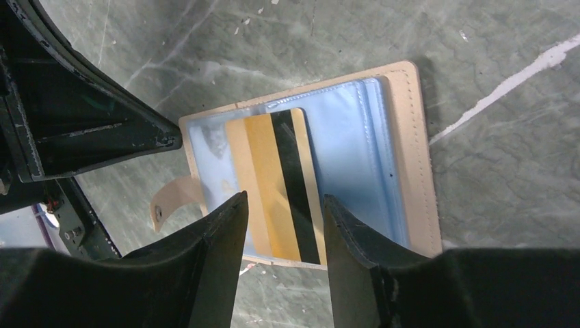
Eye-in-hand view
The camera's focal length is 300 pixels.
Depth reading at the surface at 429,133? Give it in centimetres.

roughly 12.5 centimetres

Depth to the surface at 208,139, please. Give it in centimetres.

roughly 19.0 centimetres

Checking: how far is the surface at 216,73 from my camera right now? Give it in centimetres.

roughly 18.2 centimetres

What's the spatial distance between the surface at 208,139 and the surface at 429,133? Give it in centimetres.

roughly 13.0 centimetres

